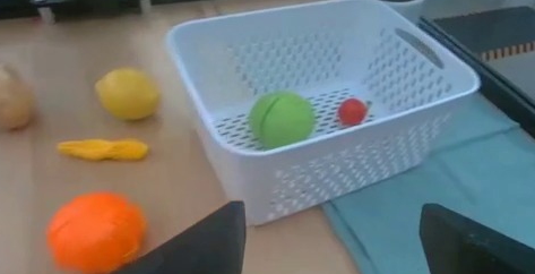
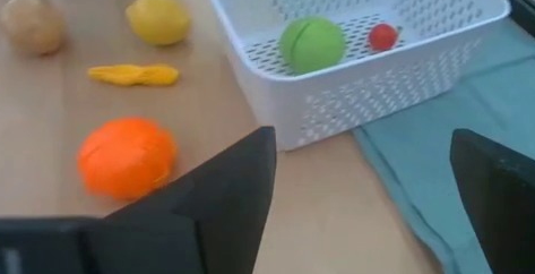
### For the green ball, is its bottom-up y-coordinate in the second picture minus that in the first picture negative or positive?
Positive.

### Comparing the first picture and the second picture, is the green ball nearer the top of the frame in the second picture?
Yes.

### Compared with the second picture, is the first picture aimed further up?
Yes.

